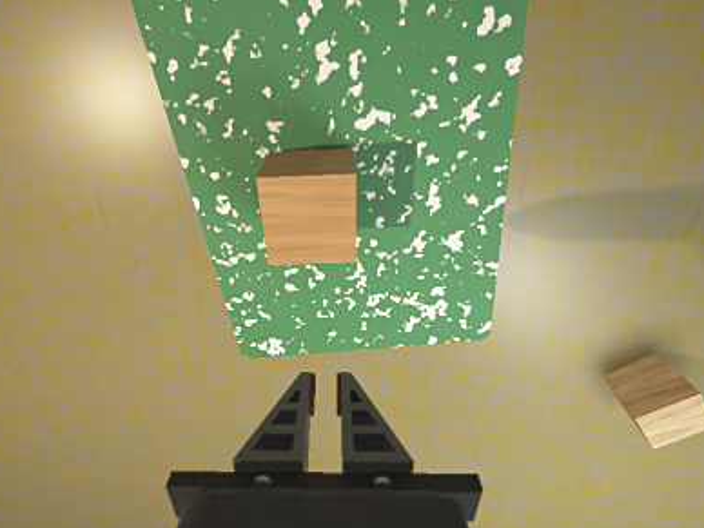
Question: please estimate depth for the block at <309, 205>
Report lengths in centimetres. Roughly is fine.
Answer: 24

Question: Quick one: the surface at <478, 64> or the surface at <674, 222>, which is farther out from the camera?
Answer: surface at <674, 222>

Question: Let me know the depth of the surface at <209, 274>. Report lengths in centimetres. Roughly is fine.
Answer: 33

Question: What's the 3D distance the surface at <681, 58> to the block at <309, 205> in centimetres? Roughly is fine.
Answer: 24

